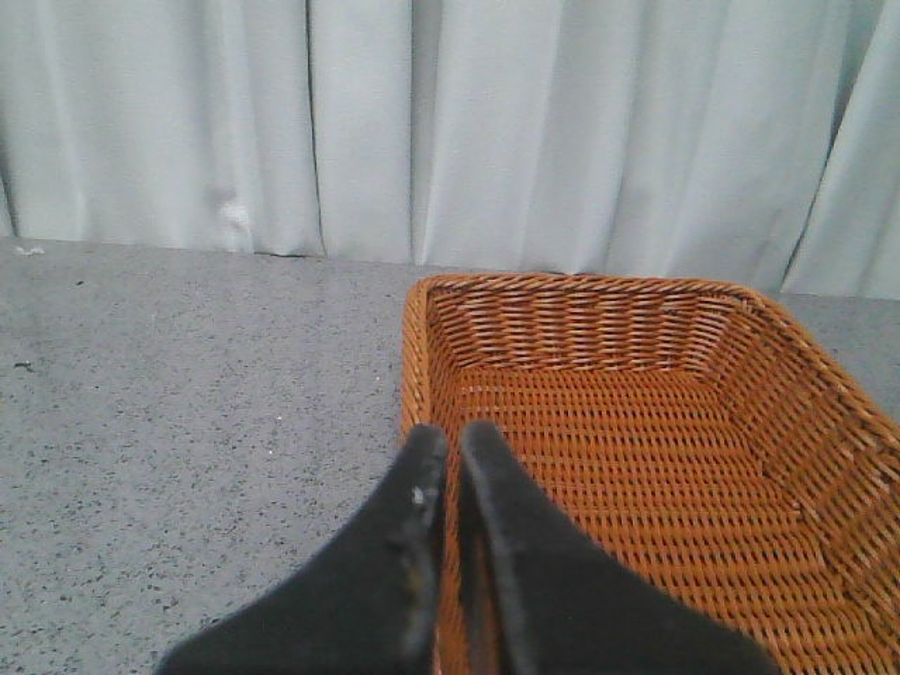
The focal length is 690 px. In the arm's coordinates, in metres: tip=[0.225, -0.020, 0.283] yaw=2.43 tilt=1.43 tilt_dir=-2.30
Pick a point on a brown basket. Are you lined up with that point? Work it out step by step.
Brown basket: at (591, 286)
Going straight down, the gripper lands at: (448, 506)
Error right in the picture ≈ 0.113 m
Error up in the picture ≈ 0.331 m
Picture right, in the arm's axes = (cos(yaw), sin(yaw)) = (cos(2.43), sin(2.43)) = (-0.757, 0.653)
Picture up, in the arm's axes = (-sin(yaw), cos(yaw)) = (-0.653, -0.757)
Move = error right · picture right + error up · picture up = 0.113 · (-0.757, 0.653) + 0.331 · (-0.653, -0.757) = (-0.302, -0.177) m
Goal = tip + move = (0.225, -0.020) + (-0.302, -0.177) = (-0.077, -0.197) m
Length of the move = √((-0.302)² + (-0.177)²) = 0.350 m
Lined up (within 0.02 m)? 0.350 ≥ 0.02, so no
